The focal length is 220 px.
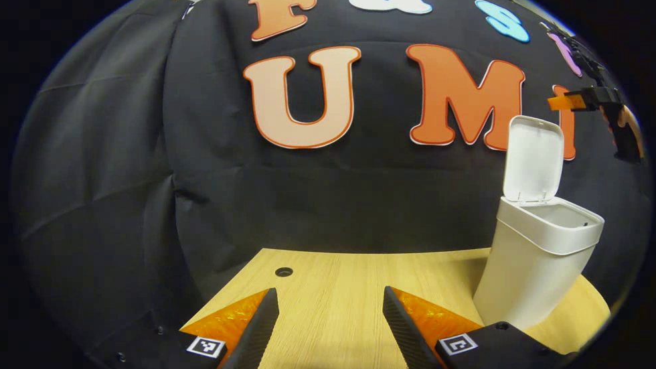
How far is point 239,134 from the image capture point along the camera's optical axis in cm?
53.9

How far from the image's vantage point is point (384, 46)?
1.382 feet

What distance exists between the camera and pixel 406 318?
0.090 metres

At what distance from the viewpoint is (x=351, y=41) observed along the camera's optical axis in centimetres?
42.9

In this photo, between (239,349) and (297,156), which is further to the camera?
(297,156)

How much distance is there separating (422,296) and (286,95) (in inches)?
26.14

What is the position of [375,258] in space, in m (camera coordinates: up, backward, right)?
(-0.259, -0.619, 0.148)

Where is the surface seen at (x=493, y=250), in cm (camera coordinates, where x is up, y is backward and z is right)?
(-14.9, -33.0, 35.0)

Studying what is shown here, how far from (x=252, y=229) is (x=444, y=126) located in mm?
638

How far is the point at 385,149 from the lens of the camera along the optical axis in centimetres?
51.1

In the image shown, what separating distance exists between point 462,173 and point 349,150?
31.6 cm

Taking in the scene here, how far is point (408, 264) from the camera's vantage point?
569 mm

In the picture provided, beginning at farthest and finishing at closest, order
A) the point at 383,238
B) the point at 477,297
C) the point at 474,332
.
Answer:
the point at 383,238 → the point at 477,297 → the point at 474,332

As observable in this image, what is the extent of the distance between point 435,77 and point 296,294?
71.3 cm

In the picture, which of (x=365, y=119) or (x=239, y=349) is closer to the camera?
(x=239, y=349)

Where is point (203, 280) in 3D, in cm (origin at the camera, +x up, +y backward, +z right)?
(-32.6, -51.9, -38.7)

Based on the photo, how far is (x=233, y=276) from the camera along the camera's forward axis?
601 mm

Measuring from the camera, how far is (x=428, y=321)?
8.3 cm

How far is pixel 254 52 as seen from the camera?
1.529 ft

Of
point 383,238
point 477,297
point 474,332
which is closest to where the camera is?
point 474,332

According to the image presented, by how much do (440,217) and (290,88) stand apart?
568mm

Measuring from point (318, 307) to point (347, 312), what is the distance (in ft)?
0.233

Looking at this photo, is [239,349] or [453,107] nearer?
[239,349]
